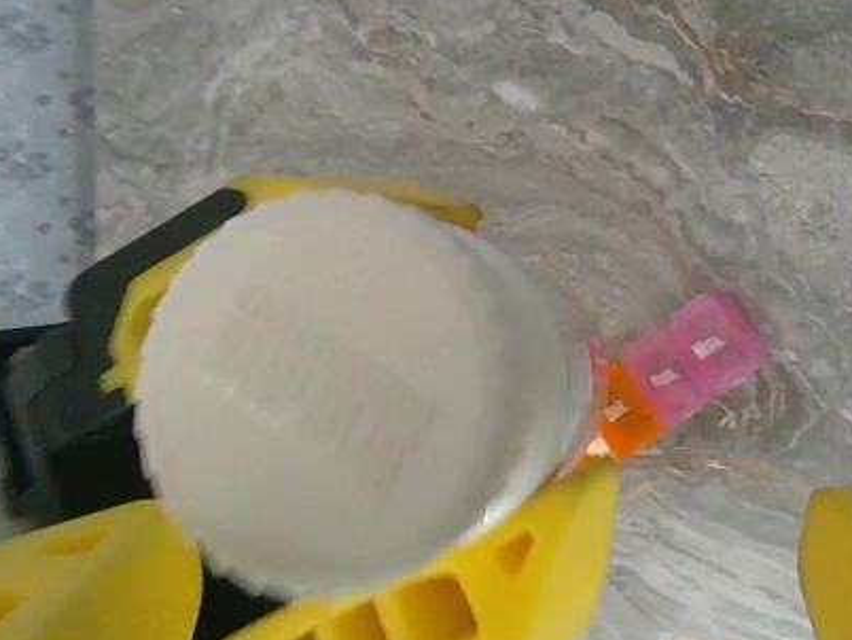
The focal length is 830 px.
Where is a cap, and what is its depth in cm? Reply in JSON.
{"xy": [342, 390], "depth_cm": 8.4}
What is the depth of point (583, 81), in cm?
43.3
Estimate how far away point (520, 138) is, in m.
0.456
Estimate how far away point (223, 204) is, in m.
0.138
